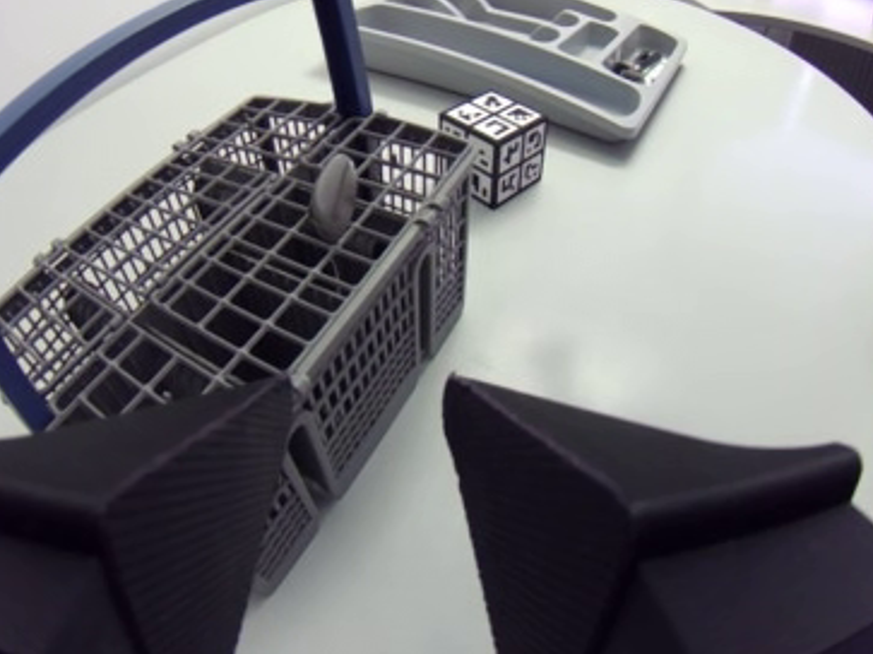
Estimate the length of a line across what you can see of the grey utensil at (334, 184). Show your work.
True size ≈ 3.2 cm
Edge pixels: (328, 236), (339, 155)
Apparent size = sqrt((339 - 328)^2 + (236 - 155)^2) = 82 px
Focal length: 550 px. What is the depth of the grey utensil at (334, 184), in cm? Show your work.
Distance from the camera = focal length * true size / apparent size = 550 * 3.2 / 82 = 21.5 cm
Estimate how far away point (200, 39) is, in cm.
76.4
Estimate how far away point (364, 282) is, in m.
0.194
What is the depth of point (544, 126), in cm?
39.0
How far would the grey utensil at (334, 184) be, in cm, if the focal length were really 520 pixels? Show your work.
Distance from the camera = focal length * true size / apparent size = 520 * 3.2 / 82 = 20.3 cm
